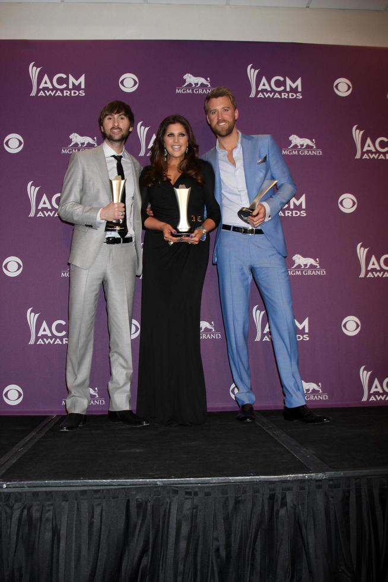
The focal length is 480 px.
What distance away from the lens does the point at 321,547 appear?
185 cm

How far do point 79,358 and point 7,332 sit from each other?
3.07 feet

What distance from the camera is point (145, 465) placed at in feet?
6.61

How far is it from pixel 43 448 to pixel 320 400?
212 centimetres

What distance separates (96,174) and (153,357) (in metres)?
1.17

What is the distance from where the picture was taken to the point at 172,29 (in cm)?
374

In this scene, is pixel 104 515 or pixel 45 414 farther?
pixel 45 414

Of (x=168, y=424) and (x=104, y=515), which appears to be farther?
(x=168, y=424)

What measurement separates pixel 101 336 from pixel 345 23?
3192 millimetres

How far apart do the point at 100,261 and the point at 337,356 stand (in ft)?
6.43

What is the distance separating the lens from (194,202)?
9.62 ft

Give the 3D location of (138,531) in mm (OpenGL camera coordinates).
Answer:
(-213, -920, -1821)

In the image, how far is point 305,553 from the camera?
6.02 feet

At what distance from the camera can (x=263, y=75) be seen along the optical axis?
3.71 meters

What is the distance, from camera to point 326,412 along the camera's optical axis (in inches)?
127

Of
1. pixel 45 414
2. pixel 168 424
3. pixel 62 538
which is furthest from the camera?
pixel 45 414

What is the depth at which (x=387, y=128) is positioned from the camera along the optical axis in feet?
12.4

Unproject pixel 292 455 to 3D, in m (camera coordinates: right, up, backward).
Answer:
(0.44, -0.74, -2.13)

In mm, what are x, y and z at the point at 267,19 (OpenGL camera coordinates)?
(596, 2190, -3832)

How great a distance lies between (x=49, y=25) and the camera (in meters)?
3.69

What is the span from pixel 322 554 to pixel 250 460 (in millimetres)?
442

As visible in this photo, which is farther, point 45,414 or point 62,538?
point 45,414

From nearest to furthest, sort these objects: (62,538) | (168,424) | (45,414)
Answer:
(62,538) → (168,424) → (45,414)
